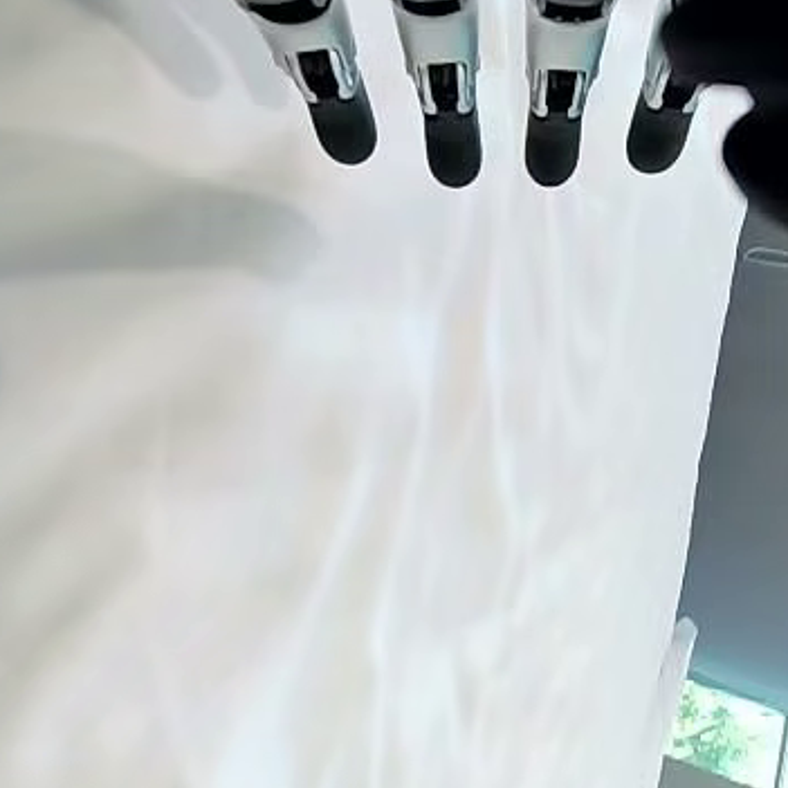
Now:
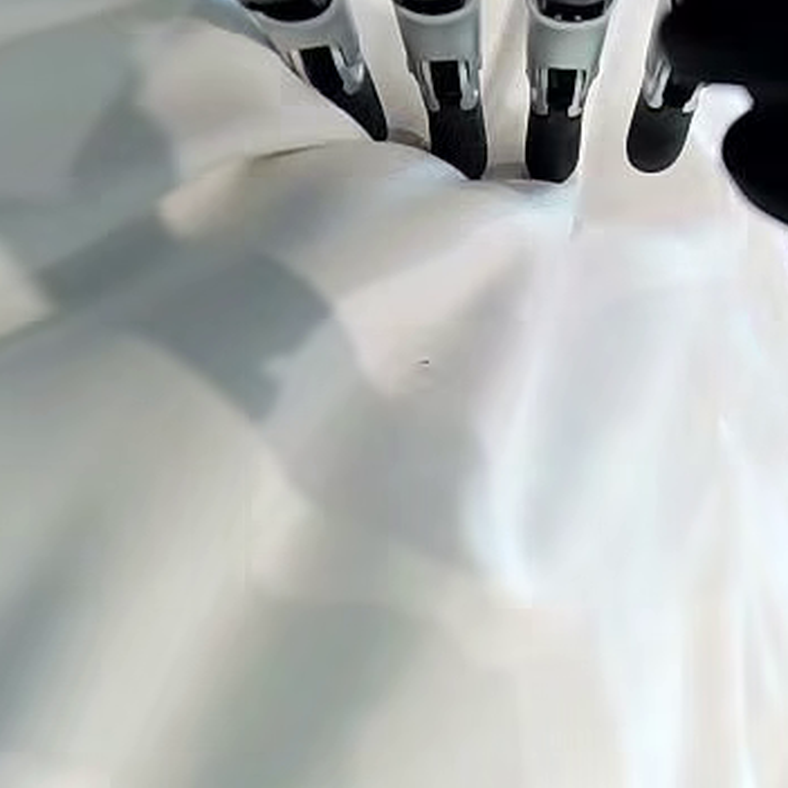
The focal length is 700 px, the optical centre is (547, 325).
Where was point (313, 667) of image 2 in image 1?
out of view
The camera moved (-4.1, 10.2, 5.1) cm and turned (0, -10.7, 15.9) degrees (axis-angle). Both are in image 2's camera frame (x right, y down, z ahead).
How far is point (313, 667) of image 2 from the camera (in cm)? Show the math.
In image 1: out of view, so can't triangulate
Depth by eye ≈ 11.5 cm
